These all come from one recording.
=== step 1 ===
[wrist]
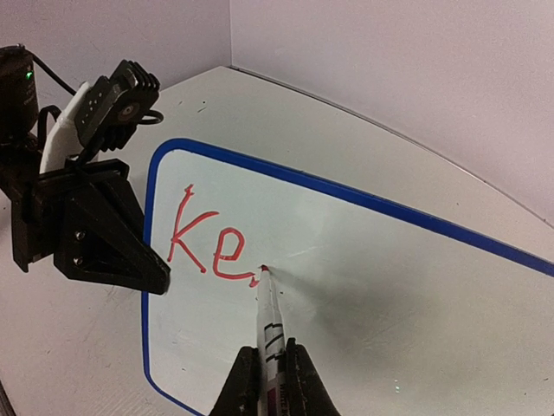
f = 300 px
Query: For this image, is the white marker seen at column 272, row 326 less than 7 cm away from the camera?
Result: no
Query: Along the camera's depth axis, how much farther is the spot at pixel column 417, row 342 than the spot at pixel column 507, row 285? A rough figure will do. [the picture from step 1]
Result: 2 cm
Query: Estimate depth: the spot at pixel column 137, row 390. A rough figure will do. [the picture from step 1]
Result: 23 cm
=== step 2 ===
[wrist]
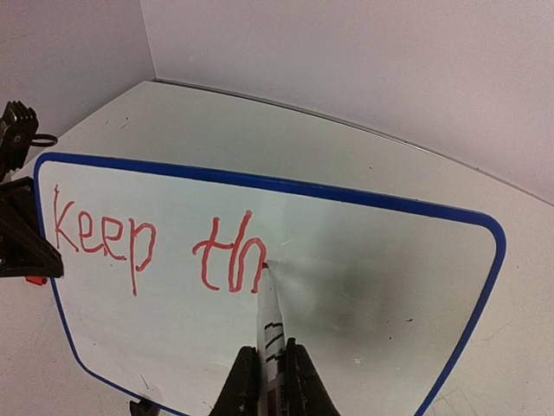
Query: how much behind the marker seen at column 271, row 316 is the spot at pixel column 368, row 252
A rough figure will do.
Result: 3 cm
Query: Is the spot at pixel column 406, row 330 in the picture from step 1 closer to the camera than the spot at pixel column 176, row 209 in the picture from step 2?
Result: yes
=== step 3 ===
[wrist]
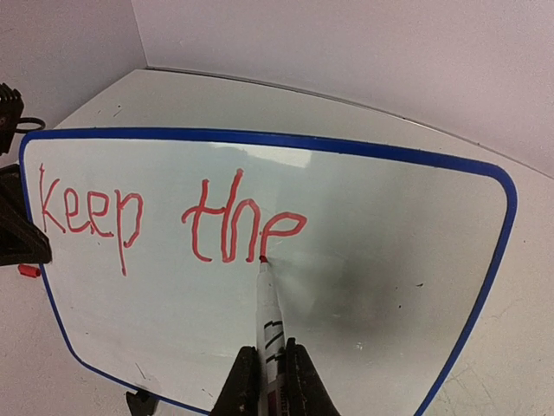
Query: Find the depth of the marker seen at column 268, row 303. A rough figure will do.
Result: 12 cm
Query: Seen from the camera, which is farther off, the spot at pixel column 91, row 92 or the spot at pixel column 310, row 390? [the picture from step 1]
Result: the spot at pixel column 91, row 92
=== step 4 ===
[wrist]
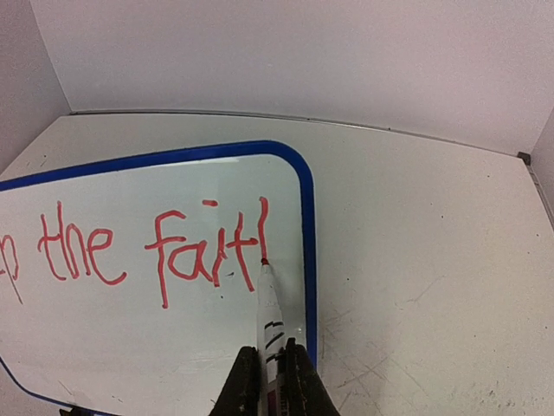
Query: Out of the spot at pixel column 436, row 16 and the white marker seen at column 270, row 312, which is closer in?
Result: the white marker seen at column 270, row 312
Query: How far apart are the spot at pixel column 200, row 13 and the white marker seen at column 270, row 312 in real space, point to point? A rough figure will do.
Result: 53 cm
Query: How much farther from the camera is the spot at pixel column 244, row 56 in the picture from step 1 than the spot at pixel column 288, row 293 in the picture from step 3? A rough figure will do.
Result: 58 cm
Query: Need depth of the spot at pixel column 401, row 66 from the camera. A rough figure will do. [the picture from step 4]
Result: 42 cm
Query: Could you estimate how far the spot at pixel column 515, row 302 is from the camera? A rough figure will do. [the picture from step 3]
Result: 25 cm
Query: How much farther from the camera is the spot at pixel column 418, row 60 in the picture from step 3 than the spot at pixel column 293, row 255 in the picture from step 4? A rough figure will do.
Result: 28 cm
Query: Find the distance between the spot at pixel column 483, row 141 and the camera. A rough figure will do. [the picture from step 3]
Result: 45 cm
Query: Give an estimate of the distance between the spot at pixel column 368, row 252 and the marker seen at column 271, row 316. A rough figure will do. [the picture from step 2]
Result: 6 cm
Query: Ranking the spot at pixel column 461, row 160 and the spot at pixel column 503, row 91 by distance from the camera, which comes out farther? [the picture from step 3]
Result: the spot at pixel column 503, row 91
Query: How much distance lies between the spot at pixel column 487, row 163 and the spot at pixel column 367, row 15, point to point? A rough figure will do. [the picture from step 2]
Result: 35 cm
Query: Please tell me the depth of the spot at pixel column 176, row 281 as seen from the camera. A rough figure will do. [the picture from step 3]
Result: 16 cm
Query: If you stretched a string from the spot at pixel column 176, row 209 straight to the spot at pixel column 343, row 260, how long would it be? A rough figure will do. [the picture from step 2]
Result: 9 cm
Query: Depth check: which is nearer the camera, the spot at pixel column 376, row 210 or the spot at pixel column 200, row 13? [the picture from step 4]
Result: the spot at pixel column 376, row 210
